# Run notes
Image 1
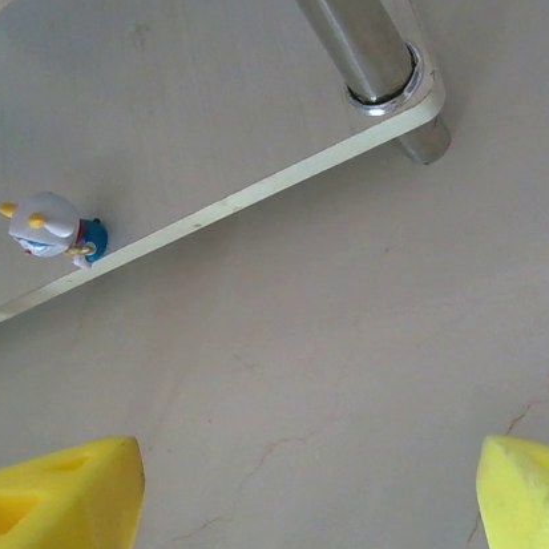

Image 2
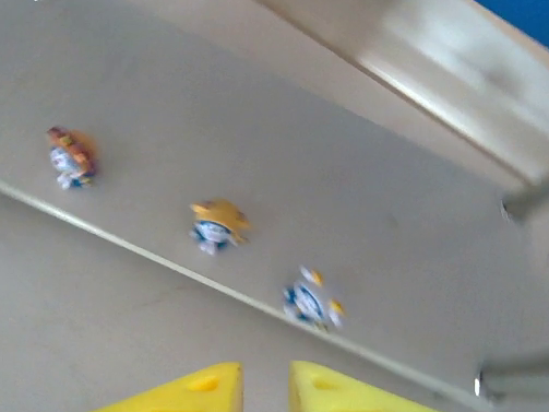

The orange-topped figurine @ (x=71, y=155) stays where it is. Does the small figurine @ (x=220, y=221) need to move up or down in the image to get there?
Up
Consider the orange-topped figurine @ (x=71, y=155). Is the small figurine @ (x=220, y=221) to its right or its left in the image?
Right
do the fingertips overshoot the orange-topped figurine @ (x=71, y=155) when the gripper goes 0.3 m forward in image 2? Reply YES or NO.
YES
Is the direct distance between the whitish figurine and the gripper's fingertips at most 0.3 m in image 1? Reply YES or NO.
YES
